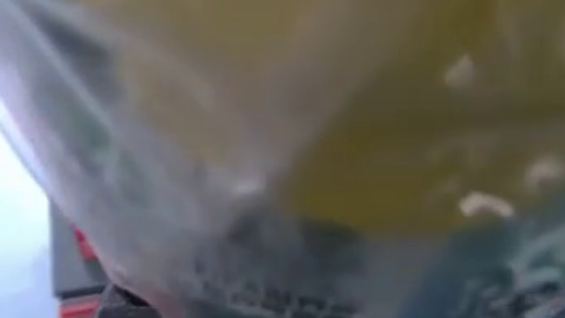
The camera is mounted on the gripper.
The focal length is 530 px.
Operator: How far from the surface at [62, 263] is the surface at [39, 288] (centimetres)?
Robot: Looks like 4 cm.
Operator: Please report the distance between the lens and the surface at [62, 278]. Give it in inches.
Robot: Close to 13 in.
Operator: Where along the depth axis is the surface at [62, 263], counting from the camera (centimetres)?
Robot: Roughly 34 cm.
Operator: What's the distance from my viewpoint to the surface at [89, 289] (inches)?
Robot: Approximately 13 in.
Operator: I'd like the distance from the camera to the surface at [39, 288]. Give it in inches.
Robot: Looks like 14 in.
